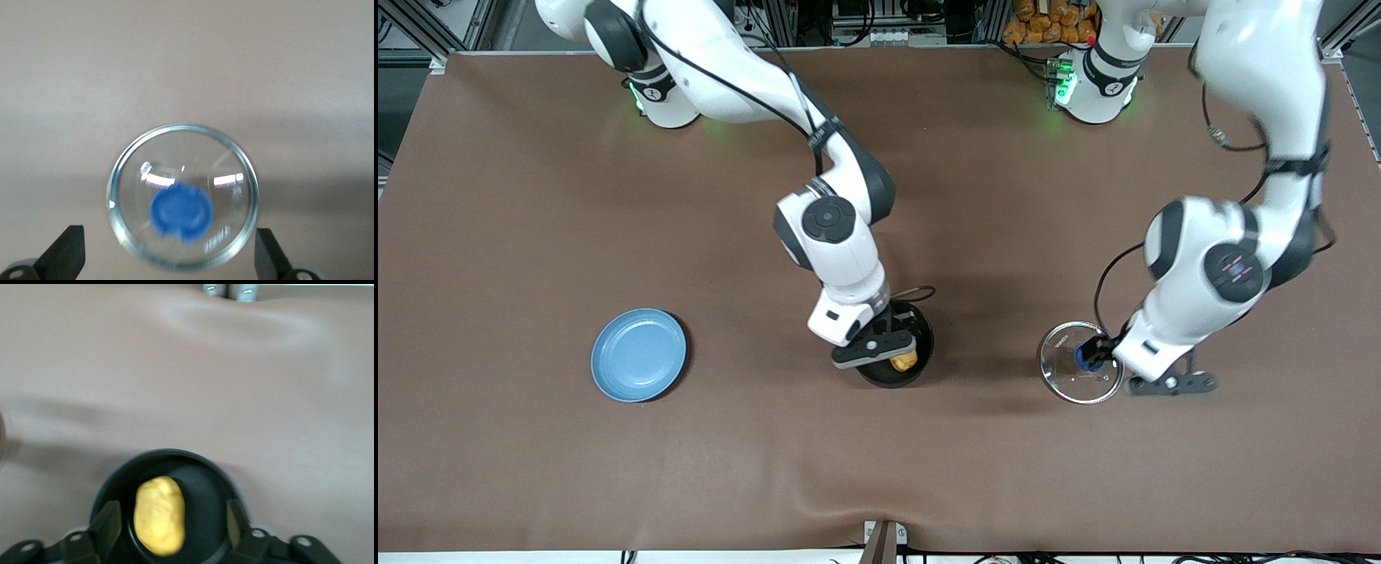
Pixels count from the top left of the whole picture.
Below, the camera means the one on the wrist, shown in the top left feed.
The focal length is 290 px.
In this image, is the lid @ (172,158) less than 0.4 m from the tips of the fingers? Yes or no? Yes
